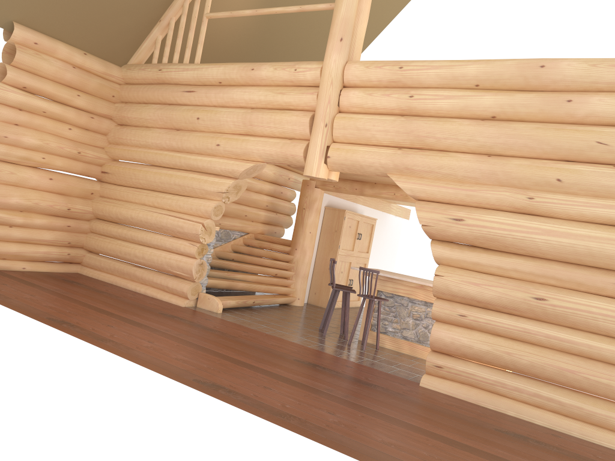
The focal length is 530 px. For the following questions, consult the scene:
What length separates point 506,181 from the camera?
6871mm

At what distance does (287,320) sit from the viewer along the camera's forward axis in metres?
10.1

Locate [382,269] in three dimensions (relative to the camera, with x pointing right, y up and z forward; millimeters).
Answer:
(2350, -1208, 16603)

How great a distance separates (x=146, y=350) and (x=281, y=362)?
1.70m

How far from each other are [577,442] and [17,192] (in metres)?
9.63

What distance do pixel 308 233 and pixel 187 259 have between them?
11.6ft

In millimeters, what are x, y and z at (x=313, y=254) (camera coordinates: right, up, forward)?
(153, -592, 12963)

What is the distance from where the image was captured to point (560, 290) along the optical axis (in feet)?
21.2

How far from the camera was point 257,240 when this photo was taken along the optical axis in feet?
41.7

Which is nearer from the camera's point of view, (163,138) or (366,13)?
(366,13)

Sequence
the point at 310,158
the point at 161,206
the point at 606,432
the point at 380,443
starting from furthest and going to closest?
the point at 161,206, the point at 310,158, the point at 606,432, the point at 380,443

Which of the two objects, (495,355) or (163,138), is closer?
(495,355)

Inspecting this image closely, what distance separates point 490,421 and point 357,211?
8.95 m

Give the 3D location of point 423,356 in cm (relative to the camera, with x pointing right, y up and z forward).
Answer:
(194, -210, 887)

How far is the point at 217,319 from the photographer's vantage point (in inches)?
352

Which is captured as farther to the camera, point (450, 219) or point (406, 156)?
point (406, 156)

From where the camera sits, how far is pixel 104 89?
426 inches

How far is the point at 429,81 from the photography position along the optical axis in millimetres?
7622

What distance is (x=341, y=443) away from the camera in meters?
4.58

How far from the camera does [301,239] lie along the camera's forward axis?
12278 mm

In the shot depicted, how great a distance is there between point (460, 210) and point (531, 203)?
88 centimetres

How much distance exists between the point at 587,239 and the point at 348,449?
151 inches

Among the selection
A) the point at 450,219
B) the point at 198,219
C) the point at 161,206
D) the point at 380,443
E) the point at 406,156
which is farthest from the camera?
the point at 161,206
